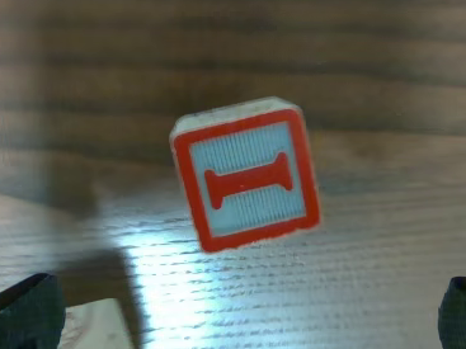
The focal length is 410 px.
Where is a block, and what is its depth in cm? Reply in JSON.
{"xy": [240, 146], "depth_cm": 8.9}
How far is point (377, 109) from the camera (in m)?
0.124
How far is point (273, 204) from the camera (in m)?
0.092
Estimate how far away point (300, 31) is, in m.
0.117
